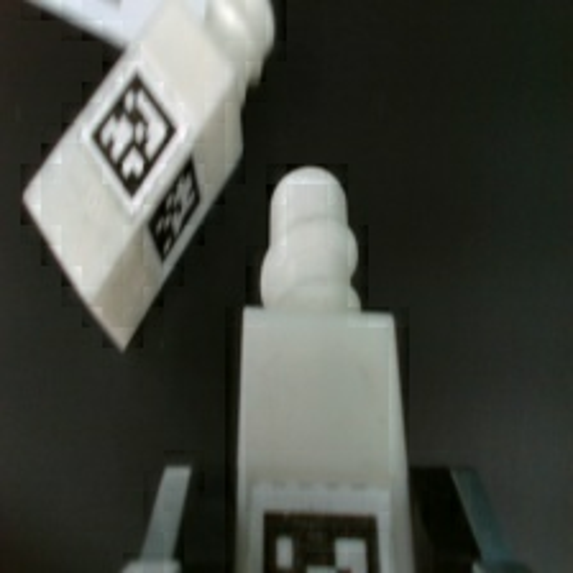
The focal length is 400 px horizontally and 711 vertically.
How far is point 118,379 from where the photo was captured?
0.140 m

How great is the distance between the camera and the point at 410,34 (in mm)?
176

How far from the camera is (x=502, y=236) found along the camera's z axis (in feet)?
0.522

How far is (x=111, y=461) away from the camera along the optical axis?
5.33 inches

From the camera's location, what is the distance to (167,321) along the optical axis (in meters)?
0.145

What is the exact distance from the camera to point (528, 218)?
16.2cm

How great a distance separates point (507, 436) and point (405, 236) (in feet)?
0.176

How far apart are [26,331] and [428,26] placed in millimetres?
173

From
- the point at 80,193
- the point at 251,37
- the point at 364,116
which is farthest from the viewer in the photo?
the point at 364,116

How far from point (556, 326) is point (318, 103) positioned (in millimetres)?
103

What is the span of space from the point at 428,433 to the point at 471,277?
0.039 meters

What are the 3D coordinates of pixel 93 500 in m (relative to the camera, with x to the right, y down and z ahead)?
(-0.065, 0.040, 0.133)

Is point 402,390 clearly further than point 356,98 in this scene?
No

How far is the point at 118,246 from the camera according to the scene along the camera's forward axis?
0.120m

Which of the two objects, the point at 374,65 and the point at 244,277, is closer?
the point at 244,277

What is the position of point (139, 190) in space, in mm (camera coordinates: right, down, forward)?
(-46, -16, 123)

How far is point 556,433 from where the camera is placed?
14.6cm

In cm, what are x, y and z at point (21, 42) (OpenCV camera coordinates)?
(-10.9, -5.5, 16.4)

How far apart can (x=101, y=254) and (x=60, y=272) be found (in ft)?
0.130

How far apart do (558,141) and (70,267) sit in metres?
0.186

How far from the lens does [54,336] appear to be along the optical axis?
14.2 cm

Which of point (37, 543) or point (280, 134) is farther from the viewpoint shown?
point (280, 134)

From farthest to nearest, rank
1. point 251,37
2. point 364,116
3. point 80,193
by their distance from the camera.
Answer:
point 364,116 → point 251,37 → point 80,193
